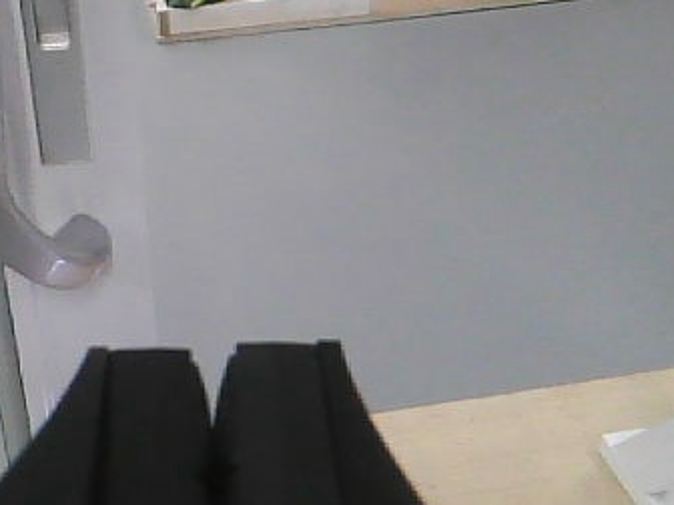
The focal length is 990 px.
how far between the surface at (660, 243) and the surface at (309, 311)
Answer: ~67 cm
Work out whether the surface at (538, 415) or the surface at (438, 37) is the more distant one.
Answer: The surface at (438, 37)
The surface at (309, 311) and the surface at (474, 407): which of them is farther from the lens?
Answer: The surface at (309, 311)
Which one is closer to the lens, the surface at (660, 243) or the surface at (552, 81), in this image?
Answer: The surface at (660, 243)
I'd like to know the distance between the surface at (438, 37) and the surface at (540, 49).
Answer: ~27 cm
Give me the range from the camera to the surface at (540, 49).
Answer: ~265 cm
